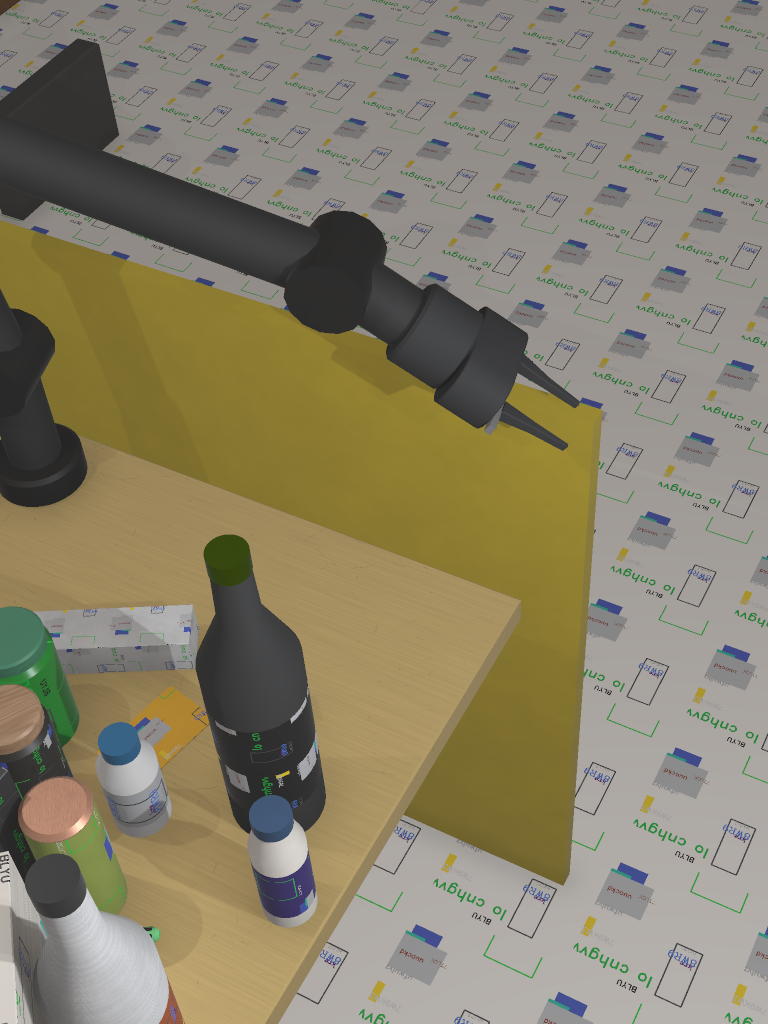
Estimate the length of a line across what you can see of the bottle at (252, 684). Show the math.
True size ≈ 7.3 cm
Opposite edges: (202, 693), (306, 676)
Size in pixels = √((306 - 202)² + (693 - 676)²) = 105 px
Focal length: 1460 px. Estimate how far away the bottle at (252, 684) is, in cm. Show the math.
Distance from the camera = focal length × true size / size in pixels = 1460 × 7.3 / 105 = 101.5 cm
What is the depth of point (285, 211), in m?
2.912
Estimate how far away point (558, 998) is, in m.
1.788
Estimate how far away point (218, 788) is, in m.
1.176
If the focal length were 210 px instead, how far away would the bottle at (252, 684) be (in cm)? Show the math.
Distance from the camera = focal length × true size / size in pixels = 210 × 7.3 / 105 = 14.6 cm
